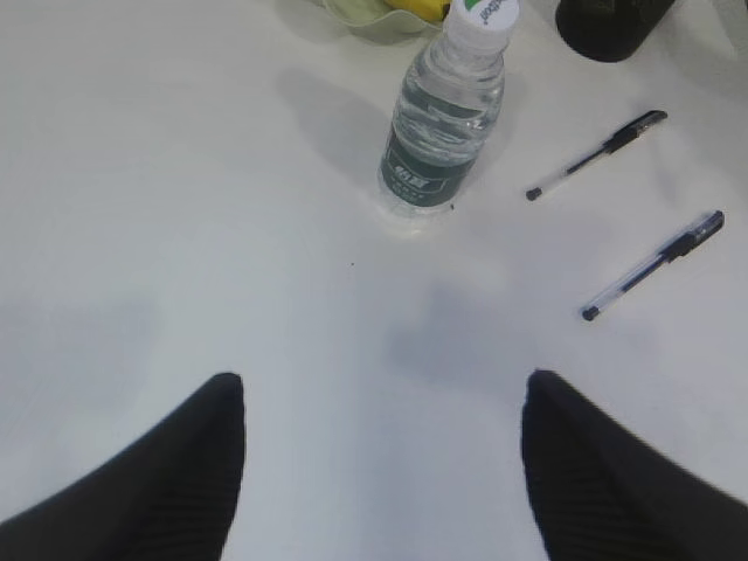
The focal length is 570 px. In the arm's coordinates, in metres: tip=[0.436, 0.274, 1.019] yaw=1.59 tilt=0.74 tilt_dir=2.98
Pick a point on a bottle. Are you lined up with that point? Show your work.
Bottle: pixel (448, 105)
Where the gripper would land if lowered vertically: (312, 453)
Offset right in the image: about 0.056 m
Offset up in the image: about 0.173 m
Image right, in the arm's axes = (cos(yaw), sin(yaw)) = (cos(1.59), sin(1.59)) = (-0.019, 1.000)
Image up, in the arm's axes = (-sin(yaw), cos(yaw)) = (-1.000, -0.019)
Move = offset right * image right + offset up * image up = 0.056 * (-0.019, 1.000) + 0.173 * (-1.000, -0.019) = (-0.174, 0.053) m
Target = tip + move = (0.436, 0.274) + (-0.174, 0.053) = (0.262, 0.327) m
Length of the move = sqrt((-0.174)^2 + 0.053^2) = 0.182 m
Lined up (within 0.02 m)? 0.182 >= 0.02, so no
